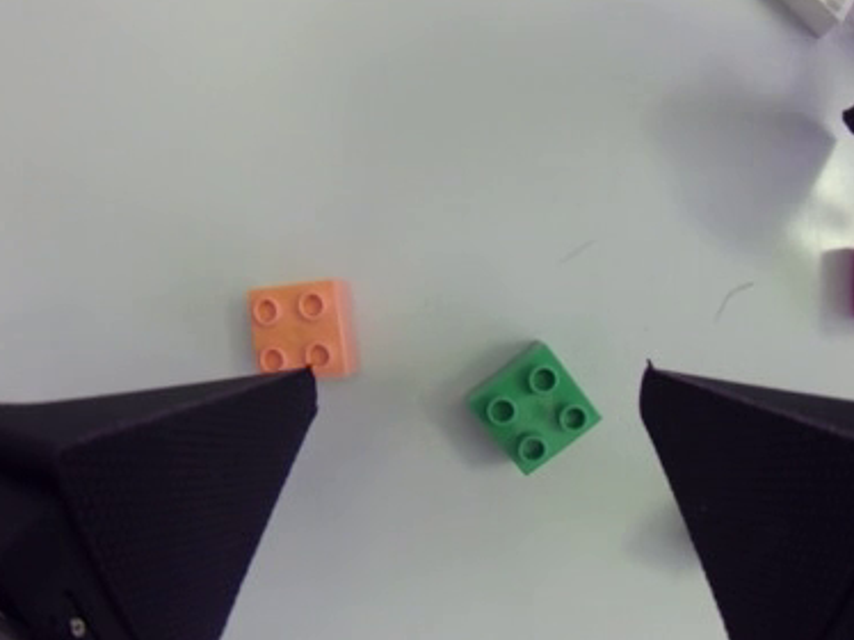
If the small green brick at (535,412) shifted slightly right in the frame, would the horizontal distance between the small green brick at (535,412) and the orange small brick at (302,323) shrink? no
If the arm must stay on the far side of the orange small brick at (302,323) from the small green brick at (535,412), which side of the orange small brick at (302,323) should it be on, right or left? left
